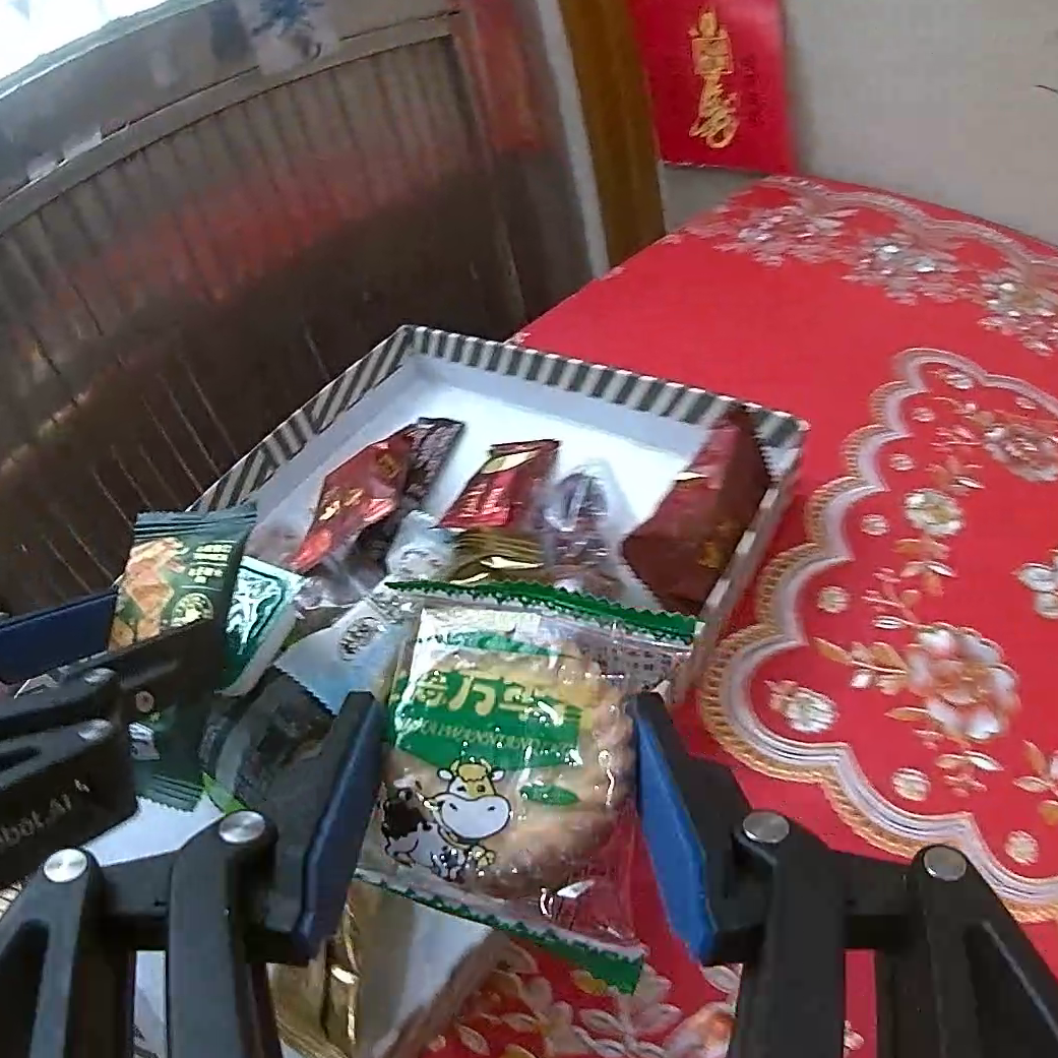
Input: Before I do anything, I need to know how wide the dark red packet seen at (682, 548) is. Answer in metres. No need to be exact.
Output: 0.03 m
